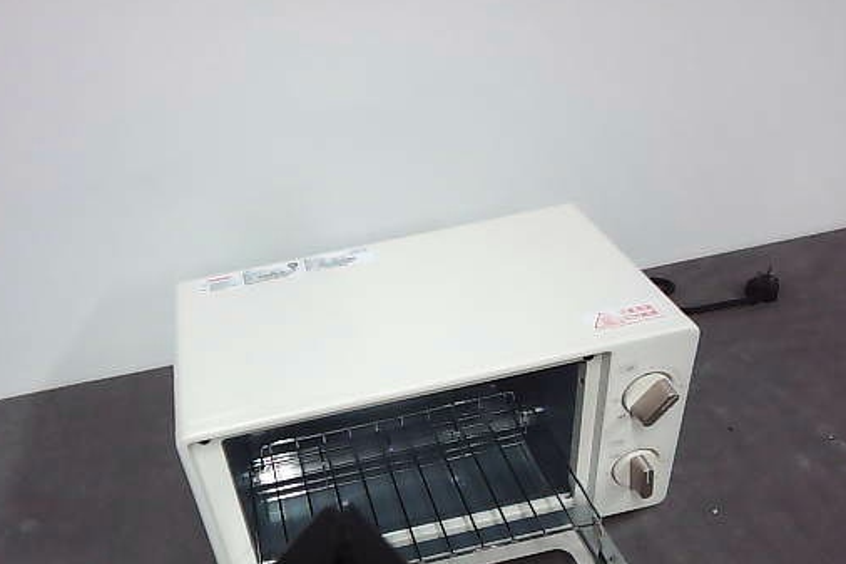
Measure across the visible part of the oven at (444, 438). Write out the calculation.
Real size ≈ 37.0 cm
Edges: (176, 435), (676, 442)
Size in the image = √((676 − 176)² + (442 − 435)²) = 500 px
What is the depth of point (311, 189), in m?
0.819
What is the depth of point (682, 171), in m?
0.883
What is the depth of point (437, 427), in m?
0.701
